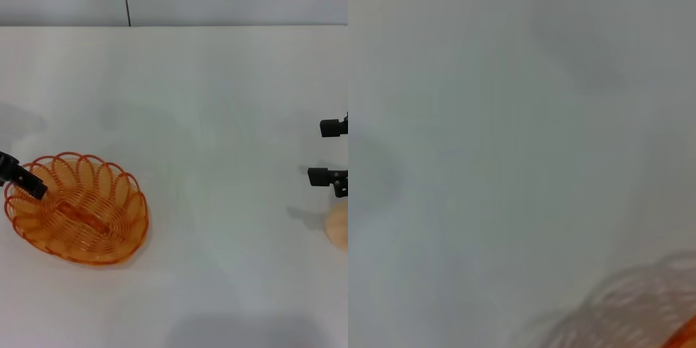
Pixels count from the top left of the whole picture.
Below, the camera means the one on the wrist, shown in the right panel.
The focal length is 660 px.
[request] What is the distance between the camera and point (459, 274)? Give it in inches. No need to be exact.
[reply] 9 inches.
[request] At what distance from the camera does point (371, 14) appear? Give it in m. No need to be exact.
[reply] 0.24 meters.
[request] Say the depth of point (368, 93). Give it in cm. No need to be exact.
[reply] 23 centimeters.
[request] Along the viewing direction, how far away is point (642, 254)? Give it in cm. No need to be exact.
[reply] 25 centimeters.
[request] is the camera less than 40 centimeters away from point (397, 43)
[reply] Yes.
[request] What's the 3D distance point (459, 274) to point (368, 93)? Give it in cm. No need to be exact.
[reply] 7 centimeters.
